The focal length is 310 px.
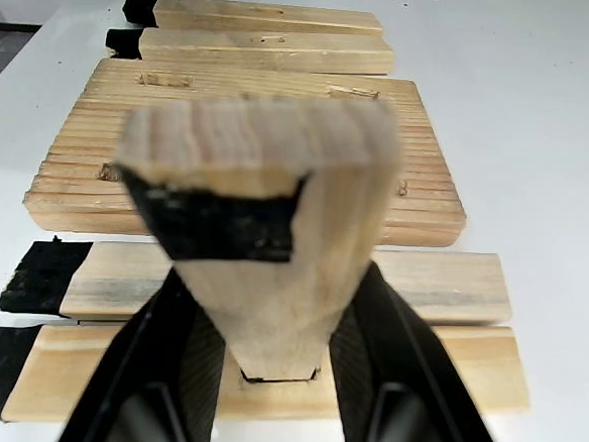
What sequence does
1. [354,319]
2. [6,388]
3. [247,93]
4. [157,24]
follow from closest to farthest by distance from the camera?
1. [354,319]
2. [6,388]
3. [247,93]
4. [157,24]

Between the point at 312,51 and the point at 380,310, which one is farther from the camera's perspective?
the point at 312,51

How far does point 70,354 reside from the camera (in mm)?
112

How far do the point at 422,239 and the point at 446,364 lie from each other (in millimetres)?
96

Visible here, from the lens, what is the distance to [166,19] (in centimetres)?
25.7

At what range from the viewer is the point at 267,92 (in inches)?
7.82

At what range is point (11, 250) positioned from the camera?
0.493ft

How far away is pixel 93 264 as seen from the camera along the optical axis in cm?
12.7

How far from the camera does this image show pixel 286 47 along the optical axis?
0.238m

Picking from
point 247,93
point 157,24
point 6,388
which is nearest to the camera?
point 6,388

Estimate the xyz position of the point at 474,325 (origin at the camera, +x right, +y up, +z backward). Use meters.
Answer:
(0.074, -0.043, -0.126)

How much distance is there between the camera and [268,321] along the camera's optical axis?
0.208 ft

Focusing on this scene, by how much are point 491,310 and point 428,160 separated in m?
0.082

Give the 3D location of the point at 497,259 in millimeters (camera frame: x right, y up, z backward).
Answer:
(90, -17, -138)

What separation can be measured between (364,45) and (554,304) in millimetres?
214

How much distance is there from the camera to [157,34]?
231 mm

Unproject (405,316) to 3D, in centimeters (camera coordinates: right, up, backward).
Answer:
(2.3, -2.0, -6.3)

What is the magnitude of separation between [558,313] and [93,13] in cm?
40.9

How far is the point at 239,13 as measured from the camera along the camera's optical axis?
263 millimetres

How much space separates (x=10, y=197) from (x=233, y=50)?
0.561 feet

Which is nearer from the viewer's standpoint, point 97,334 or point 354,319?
point 354,319

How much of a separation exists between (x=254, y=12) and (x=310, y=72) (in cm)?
8.1

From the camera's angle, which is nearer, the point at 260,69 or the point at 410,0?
the point at 260,69
